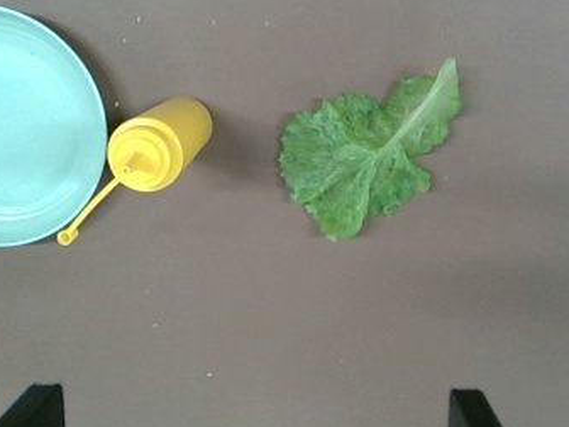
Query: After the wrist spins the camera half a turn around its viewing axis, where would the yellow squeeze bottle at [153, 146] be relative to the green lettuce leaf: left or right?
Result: right
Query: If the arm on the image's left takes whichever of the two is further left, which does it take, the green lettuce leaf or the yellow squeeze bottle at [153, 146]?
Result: the yellow squeeze bottle
